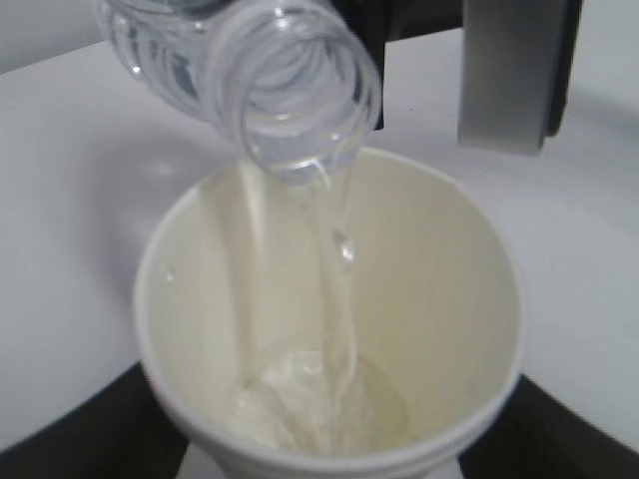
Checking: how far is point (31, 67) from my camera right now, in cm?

37.1 centimetres

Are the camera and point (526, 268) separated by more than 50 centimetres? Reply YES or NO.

NO

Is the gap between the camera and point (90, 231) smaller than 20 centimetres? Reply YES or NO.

NO

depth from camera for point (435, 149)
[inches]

12.1 inches

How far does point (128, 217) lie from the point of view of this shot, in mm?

253 millimetres

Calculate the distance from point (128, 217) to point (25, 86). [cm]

17.4 centimetres

